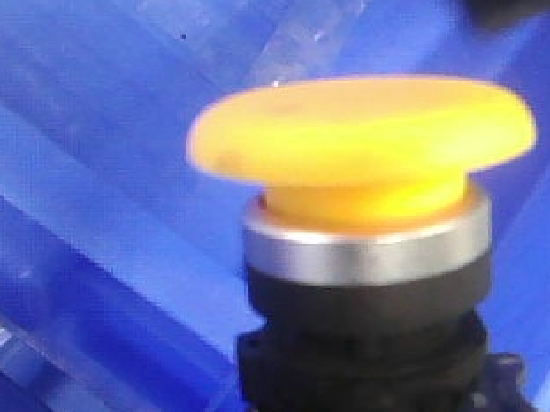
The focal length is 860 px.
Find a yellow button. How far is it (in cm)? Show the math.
Pixel: (366, 154)
Edge pixels: (188, 153), (519, 153)
Apparent span = 519 - 188 = 331 px
Actual span: about 3.7 cm
Depth = focal length * actual span / apparent span = 860 * 3.7 / 331 = 9.6 cm
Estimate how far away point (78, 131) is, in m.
0.366
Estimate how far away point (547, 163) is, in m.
0.433
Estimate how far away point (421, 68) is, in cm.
43.6
